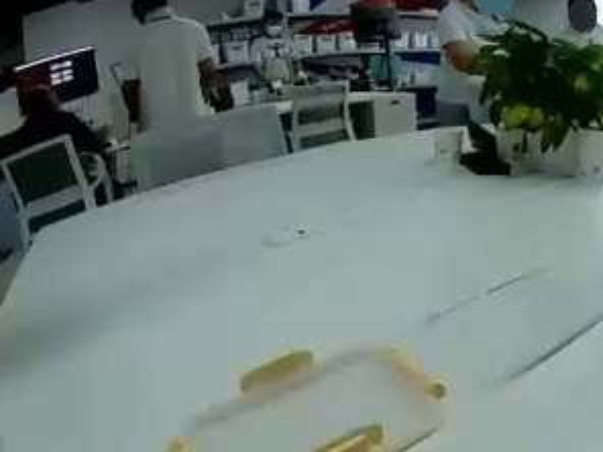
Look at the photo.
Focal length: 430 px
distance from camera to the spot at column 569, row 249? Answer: 18.7 in.
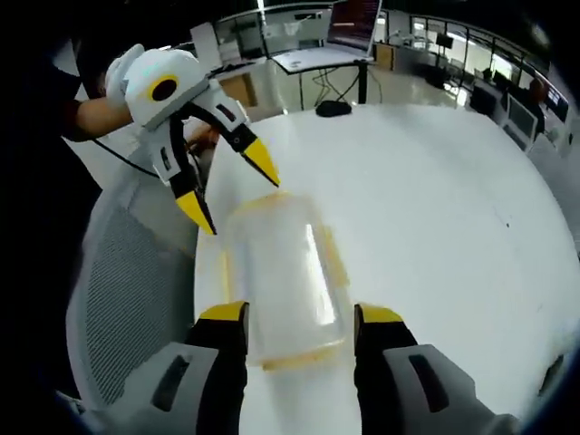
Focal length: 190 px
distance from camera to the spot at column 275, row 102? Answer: 73.2 in.
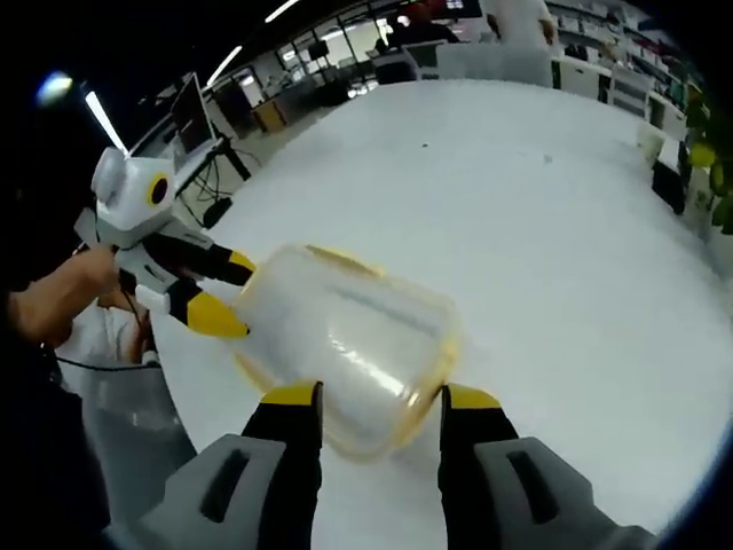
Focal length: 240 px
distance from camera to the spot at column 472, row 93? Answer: 19.6 in.
